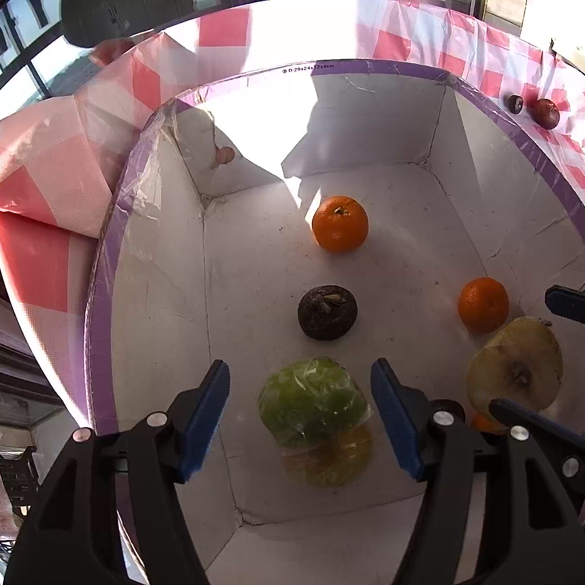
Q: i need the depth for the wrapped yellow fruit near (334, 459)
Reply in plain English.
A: About 14.1 cm from the camera.
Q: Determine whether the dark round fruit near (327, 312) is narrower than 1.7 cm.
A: No.
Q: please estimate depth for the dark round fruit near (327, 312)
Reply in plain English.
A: Approximately 18.2 cm.
